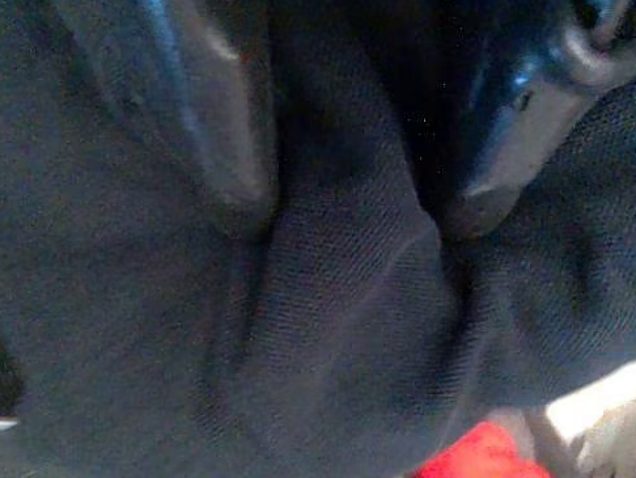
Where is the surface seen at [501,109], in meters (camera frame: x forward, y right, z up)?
(0.067, 0.023, 0.016)

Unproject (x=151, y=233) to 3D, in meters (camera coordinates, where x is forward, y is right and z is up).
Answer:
(0.092, -0.029, 0.001)

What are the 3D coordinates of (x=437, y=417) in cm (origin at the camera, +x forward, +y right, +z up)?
(8.6, 2.0, -3.0)

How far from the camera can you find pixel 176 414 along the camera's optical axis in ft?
0.298

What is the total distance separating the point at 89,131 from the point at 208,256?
0.028m

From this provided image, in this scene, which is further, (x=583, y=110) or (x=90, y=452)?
(x=90, y=452)

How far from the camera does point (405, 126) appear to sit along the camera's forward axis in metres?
0.083

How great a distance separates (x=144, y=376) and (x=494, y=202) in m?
0.066

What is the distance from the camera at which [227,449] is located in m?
0.091

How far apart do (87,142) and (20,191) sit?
0.018 metres

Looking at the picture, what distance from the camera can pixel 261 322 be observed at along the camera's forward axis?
0.079 metres

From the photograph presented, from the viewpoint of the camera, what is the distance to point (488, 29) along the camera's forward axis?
0.064 m

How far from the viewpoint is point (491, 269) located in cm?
8.5

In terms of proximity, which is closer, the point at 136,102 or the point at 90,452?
the point at 136,102

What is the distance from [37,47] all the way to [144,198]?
1.20 inches

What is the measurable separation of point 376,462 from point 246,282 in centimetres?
4.0

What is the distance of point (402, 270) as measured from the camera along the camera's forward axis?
81mm

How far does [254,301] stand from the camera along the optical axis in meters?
0.084

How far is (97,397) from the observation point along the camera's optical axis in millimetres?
96

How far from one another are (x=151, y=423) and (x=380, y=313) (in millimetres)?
47
